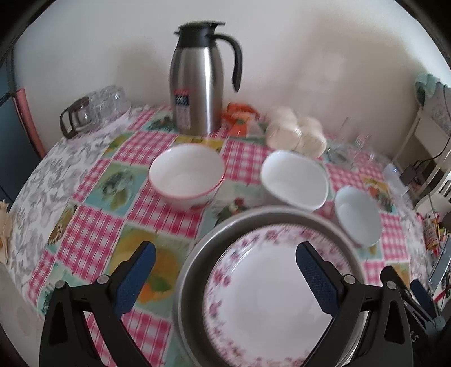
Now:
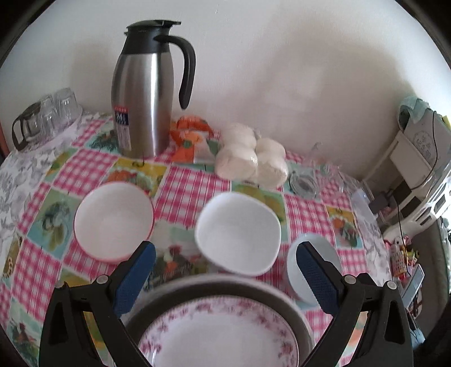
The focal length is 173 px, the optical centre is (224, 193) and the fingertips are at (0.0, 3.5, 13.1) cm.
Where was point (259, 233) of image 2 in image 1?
[310, 185]
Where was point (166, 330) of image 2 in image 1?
[237, 259]
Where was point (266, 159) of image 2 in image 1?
[307, 131]
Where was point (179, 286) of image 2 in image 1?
[252, 214]
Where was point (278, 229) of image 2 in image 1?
[325, 181]
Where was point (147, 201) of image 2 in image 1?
[219, 158]
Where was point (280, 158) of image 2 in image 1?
[318, 130]
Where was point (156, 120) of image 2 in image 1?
[210, 103]
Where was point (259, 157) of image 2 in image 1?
[301, 130]
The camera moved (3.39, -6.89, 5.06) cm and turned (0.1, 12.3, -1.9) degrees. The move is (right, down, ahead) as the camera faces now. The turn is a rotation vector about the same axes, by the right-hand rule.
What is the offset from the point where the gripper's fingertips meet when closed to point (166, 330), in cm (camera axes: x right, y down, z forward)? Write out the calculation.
In image 1: (237, 259)
Lens distortion: too large to triangulate
Depth ≈ 13.2 cm
Right of the camera ≈ -6.2 cm
Down from the camera ≈ 14.3 cm
Offset = (right, down, depth) − fingertips = (-6.2, 14.3, 13.2) − (0.0, 3.5, 13.1) = (-6.2, 10.8, 0.1) cm
Is that point where the fingertips would close? no
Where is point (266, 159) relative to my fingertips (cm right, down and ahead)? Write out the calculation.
In image 1: (307, 131)
Lens distortion: too large to triangulate
Depth ≈ 31.2 cm
Right of the camera ≈ 7.8 cm
Down from the camera ≈ -6.4 cm
Offset = (right, down, depth) − fingertips = (7.8, -6.4, 31.2) − (0.0, 3.5, 13.1) = (7.8, -9.9, 18.1) cm
Is that point where the fingertips would close? no
